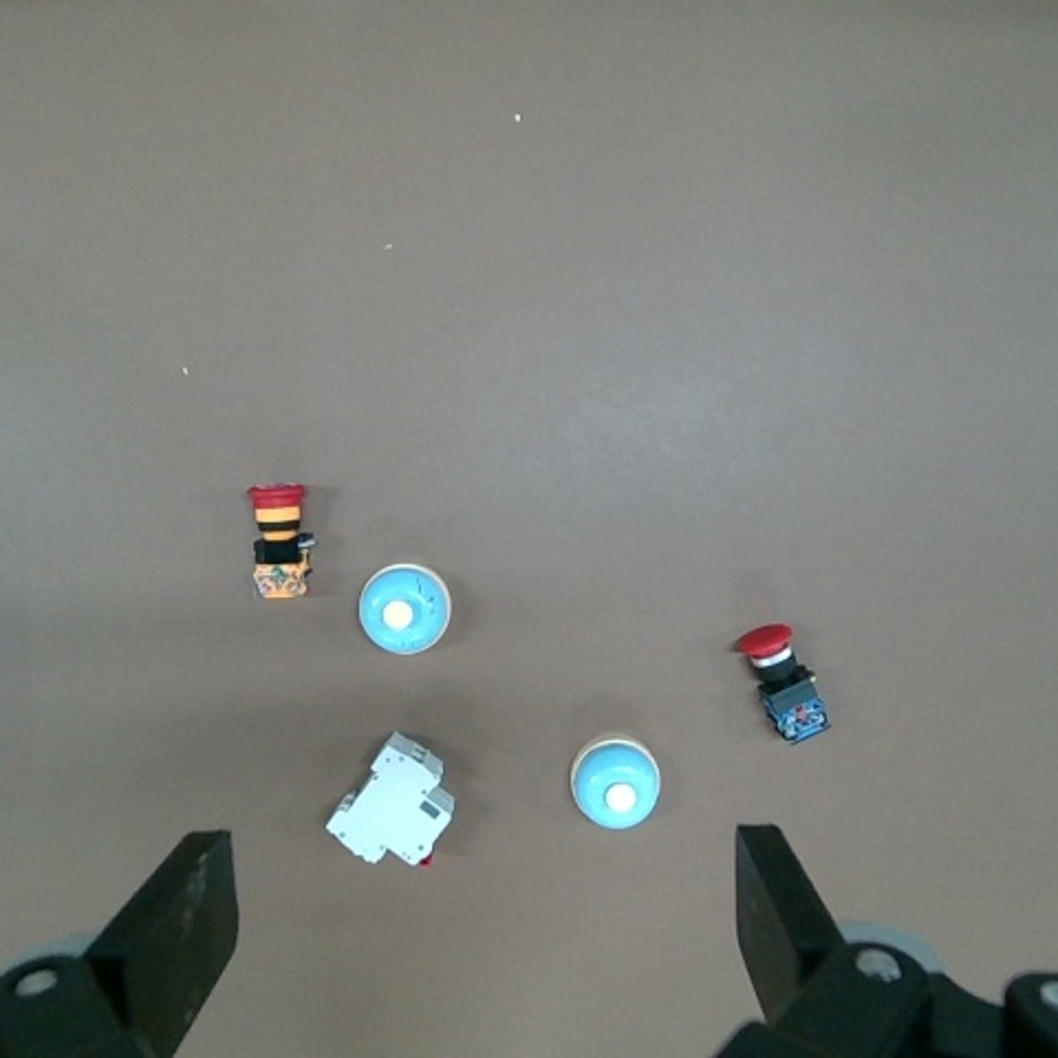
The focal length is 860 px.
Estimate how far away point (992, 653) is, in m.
0.623
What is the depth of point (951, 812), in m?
0.630
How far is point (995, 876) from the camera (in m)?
0.633
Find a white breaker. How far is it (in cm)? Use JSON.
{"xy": [395, 814], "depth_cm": 58.2}
